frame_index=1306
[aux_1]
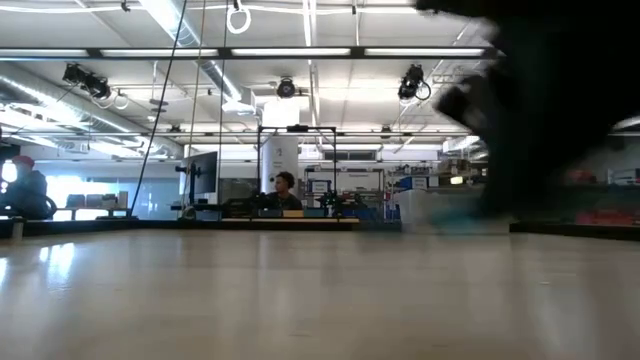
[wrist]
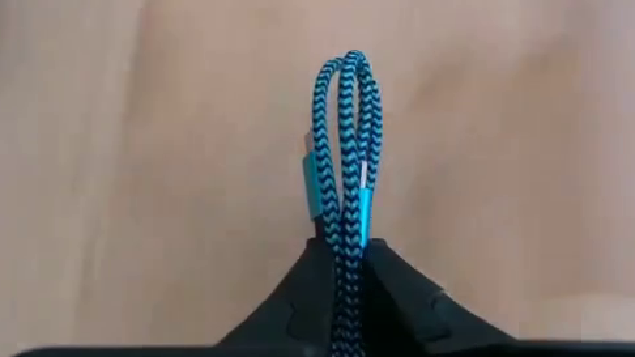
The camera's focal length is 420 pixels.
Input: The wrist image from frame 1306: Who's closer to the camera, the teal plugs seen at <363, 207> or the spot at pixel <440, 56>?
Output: the teal plugs seen at <363, 207>
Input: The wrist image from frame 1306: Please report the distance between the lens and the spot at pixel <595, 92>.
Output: 127 mm
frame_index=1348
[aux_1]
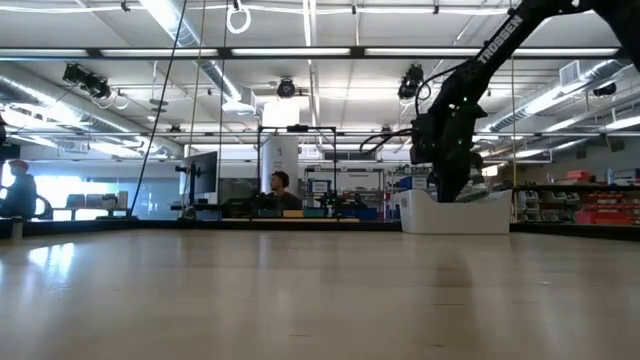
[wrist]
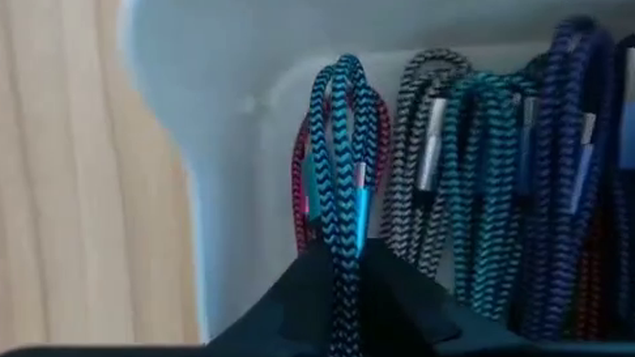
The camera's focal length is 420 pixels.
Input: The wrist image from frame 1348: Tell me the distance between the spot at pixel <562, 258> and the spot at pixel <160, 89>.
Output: 116 mm
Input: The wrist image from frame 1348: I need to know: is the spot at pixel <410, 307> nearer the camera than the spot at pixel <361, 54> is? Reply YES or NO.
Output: YES
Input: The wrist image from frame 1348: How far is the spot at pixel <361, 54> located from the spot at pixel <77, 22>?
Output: 112 mm
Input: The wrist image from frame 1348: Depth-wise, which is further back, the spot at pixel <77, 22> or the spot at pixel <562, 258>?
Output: the spot at pixel <77, 22>
